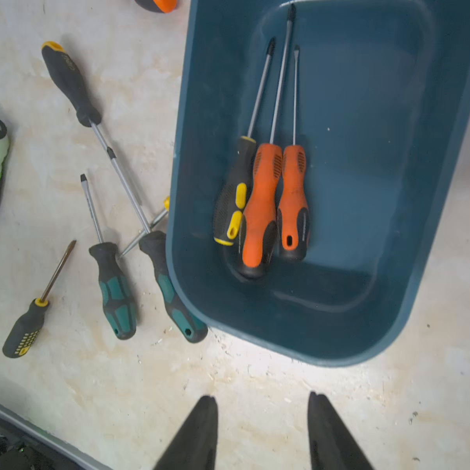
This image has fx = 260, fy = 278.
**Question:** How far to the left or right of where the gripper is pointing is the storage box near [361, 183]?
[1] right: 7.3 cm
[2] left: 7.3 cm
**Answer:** [1] right: 7.3 cm

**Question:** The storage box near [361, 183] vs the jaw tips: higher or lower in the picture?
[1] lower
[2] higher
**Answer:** [2] higher

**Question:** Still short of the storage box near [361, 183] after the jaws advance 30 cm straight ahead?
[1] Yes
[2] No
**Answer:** [2] No

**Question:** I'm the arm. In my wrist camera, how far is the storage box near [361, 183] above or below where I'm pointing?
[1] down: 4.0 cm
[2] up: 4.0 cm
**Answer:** [2] up: 4.0 cm

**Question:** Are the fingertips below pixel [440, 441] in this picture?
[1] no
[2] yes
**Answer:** [1] no

